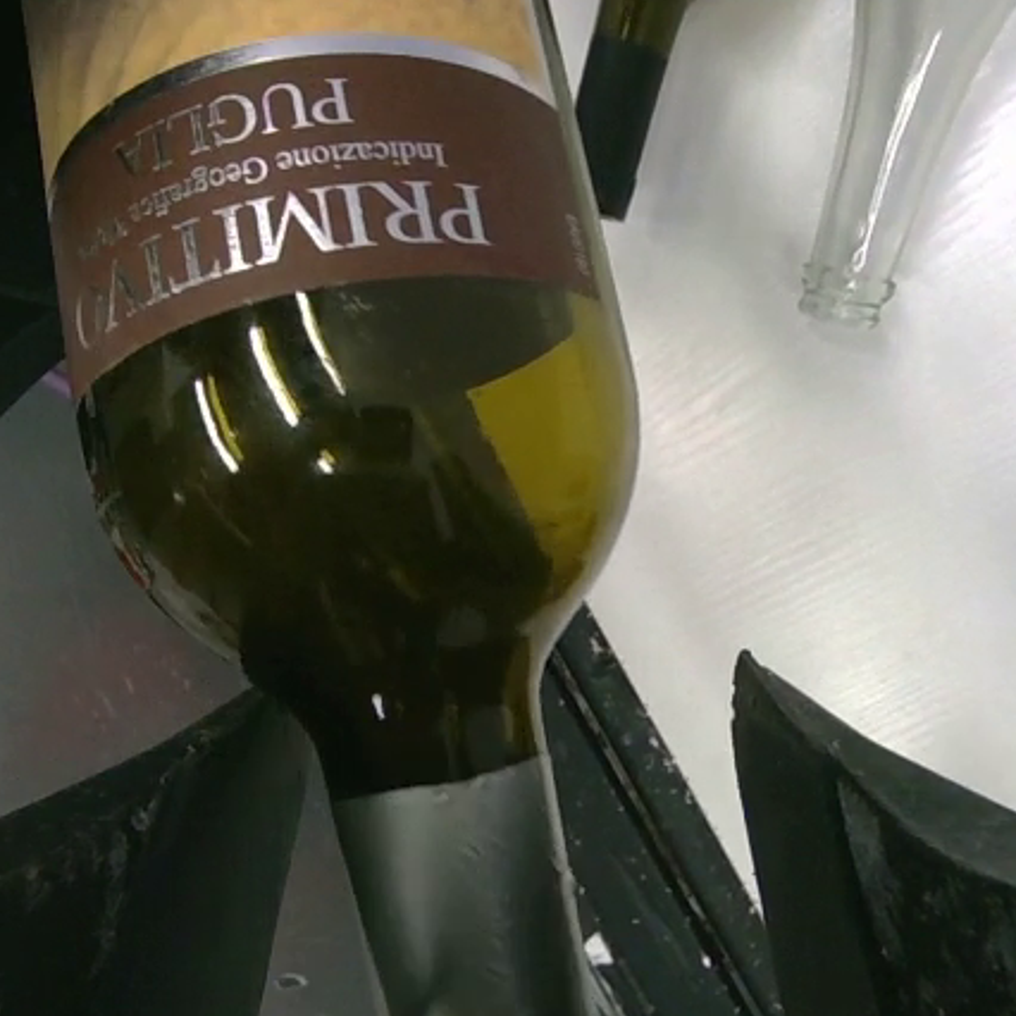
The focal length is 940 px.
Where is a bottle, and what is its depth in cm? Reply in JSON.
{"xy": [349, 370], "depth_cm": 9.6}
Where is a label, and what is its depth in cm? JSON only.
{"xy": [263, 170], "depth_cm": 9.7}
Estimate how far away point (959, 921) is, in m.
0.06
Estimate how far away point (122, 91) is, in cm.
10.2
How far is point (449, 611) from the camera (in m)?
0.10
